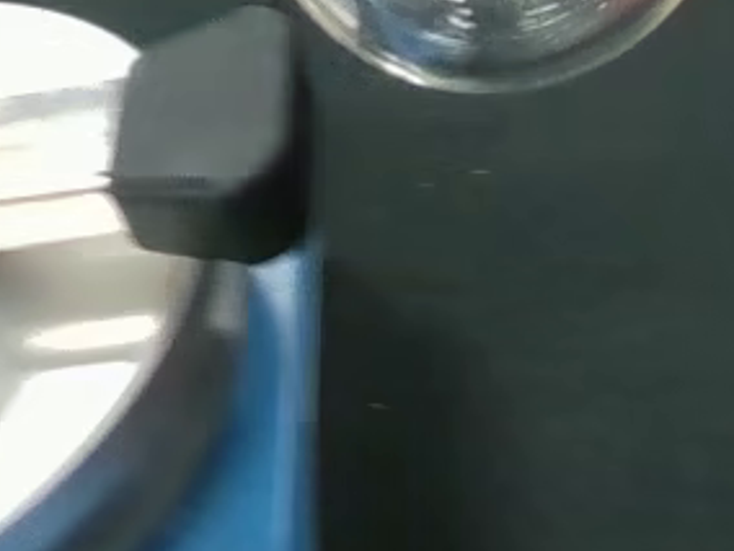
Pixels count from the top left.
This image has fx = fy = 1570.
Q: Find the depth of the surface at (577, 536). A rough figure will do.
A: 0.32 meters
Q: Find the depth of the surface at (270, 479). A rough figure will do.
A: 0.27 meters
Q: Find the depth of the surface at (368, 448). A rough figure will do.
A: 0.34 meters
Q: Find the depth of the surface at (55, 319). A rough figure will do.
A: 0.26 meters
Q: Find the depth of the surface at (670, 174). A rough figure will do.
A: 0.37 meters
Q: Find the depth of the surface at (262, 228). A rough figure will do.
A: 0.23 meters
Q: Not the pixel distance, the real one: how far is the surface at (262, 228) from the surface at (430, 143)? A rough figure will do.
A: 0.17 meters
